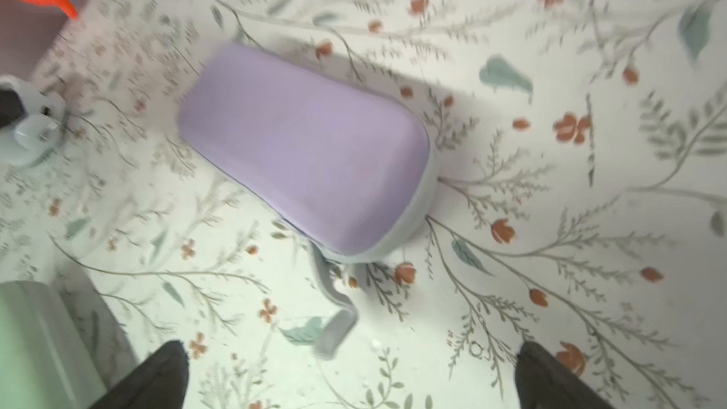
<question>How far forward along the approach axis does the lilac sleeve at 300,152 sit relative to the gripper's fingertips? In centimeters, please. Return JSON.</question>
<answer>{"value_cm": 10.0}</answer>
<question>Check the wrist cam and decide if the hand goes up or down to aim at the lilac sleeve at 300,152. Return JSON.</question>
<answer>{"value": "up"}</answer>
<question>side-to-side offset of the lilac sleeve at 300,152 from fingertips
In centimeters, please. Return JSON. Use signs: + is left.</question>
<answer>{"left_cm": 2.8}</answer>
